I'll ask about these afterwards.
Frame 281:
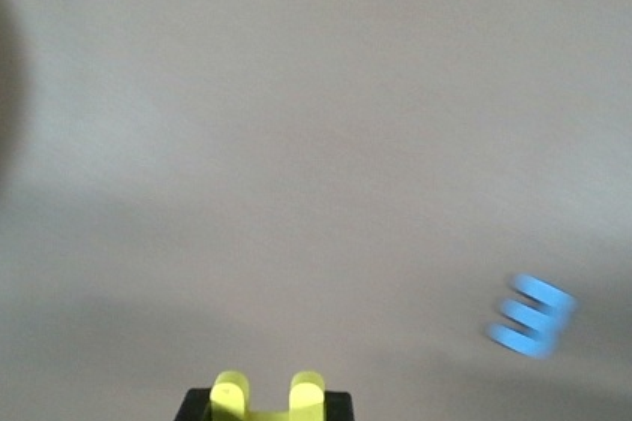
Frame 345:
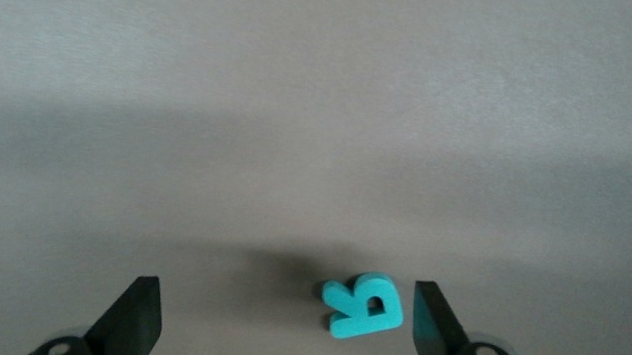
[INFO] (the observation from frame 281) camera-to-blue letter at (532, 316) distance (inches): 11.2
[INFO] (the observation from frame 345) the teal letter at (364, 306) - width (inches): 1.2
